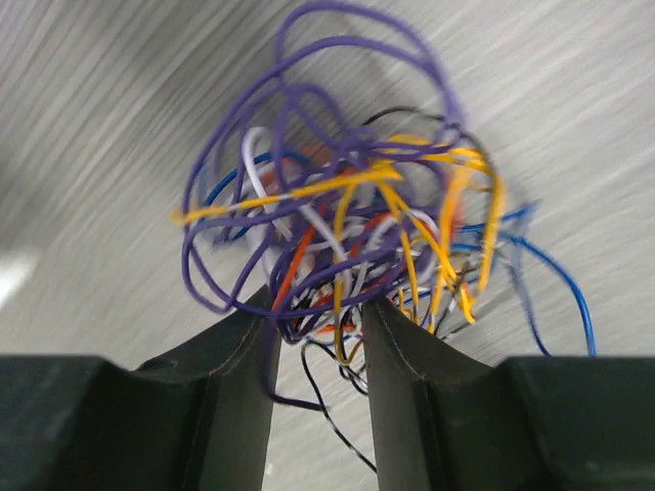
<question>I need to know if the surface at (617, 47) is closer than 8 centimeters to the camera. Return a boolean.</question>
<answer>False</answer>
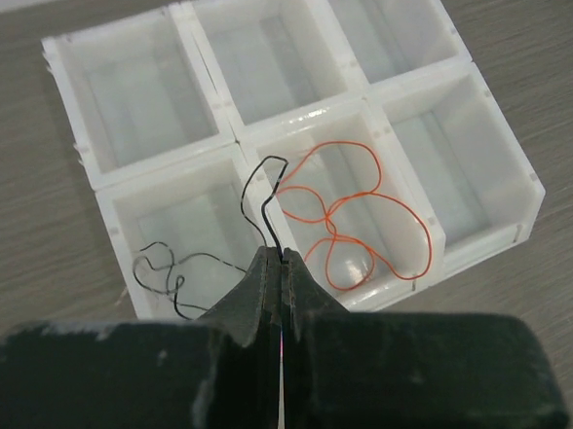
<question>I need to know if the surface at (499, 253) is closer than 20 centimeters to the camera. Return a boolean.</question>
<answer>False</answer>
